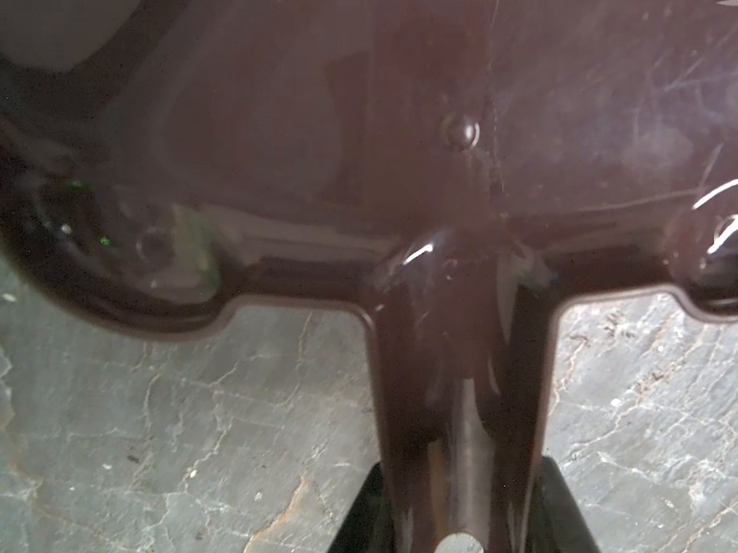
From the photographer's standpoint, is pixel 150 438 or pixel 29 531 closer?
pixel 150 438

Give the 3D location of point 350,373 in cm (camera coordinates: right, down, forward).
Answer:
(-0.3, 2.2, 11.6)

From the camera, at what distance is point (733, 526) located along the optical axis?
0.130m

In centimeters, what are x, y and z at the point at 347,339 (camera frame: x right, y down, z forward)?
(-0.4, 1.4, 11.1)

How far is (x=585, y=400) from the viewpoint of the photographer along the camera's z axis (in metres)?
0.111

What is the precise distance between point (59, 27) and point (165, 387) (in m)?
0.078

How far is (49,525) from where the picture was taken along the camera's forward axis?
161mm

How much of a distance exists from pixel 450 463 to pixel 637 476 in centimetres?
7.8

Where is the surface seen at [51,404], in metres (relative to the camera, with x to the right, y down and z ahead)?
(-0.077, 0.029, 0.134)

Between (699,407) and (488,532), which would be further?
(699,407)

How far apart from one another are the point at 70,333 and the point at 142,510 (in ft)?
0.199

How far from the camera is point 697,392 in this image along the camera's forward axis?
4.13 inches

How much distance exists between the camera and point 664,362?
0.102 metres

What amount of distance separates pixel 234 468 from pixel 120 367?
40 mm

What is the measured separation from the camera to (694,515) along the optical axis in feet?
0.423

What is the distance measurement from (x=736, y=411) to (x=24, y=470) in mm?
196

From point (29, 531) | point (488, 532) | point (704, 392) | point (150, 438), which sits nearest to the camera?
point (488, 532)

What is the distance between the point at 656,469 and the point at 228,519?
0.130 m

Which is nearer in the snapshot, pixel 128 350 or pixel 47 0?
pixel 47 0

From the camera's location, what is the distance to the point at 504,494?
0.085 m

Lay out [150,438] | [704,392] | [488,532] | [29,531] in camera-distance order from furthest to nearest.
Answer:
[29,531] > [150,438] > [704,392] > [488,532]

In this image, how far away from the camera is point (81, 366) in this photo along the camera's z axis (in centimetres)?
12.6

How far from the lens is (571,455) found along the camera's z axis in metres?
0.122
